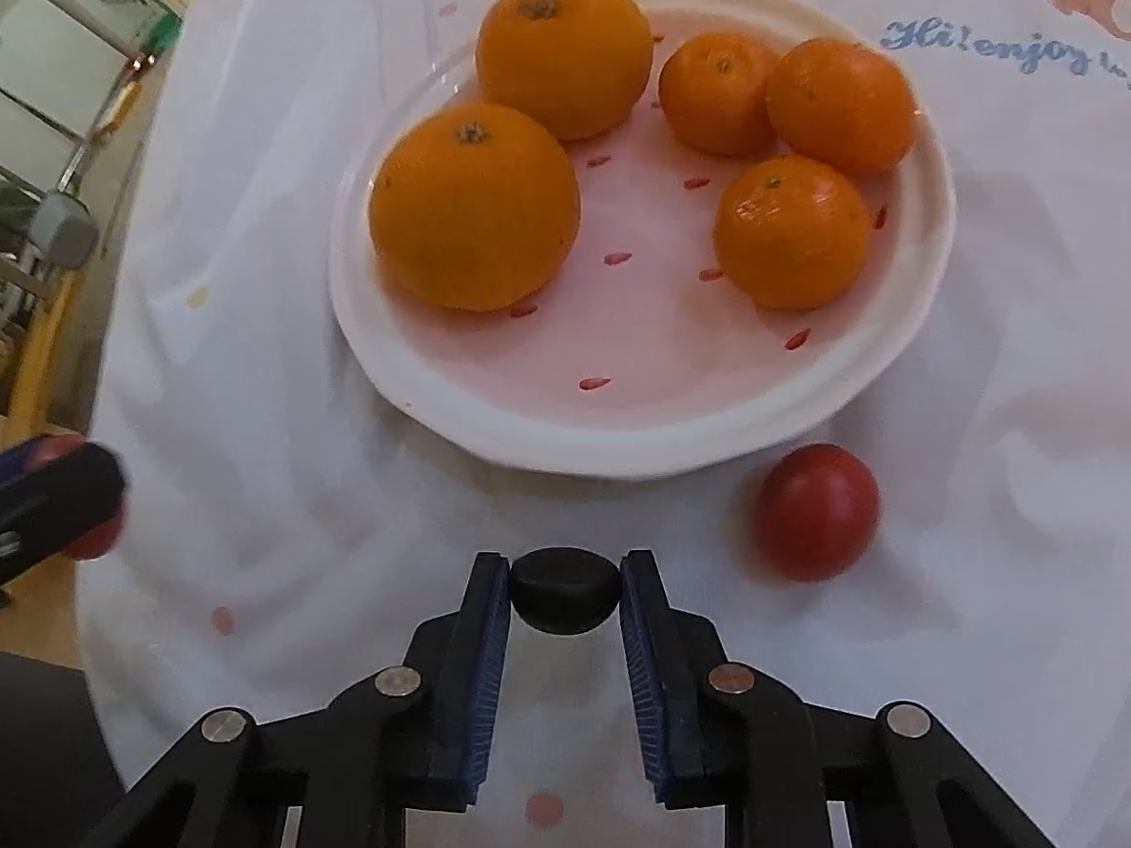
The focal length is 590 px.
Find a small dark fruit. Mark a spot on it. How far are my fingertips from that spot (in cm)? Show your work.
Where the fingertips would meet: pixel (569, 583), depth ≈ 12.9 cm
Small dark fruit: pixel (565, 589), depth ≈ 11.5 cm
Ahead = object depth − fingertip depth = 11.5 − 12.9 = -1.4 cm
Right of the fingertips ≈ -0.1 cm
Down from the fingertips ≈ -0.3 cm
Total distance = √(ahead² + right² + down²) = √((-1.4)² + (-0.1)² + (-0.3)²) = 1.4 cm
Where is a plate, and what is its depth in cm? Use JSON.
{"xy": [646, 423], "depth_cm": 14.5}
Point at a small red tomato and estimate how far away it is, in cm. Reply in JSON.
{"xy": [817, 510], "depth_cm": 12.3}
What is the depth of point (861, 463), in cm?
12.6
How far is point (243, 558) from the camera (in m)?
0.177
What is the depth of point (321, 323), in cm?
18.9
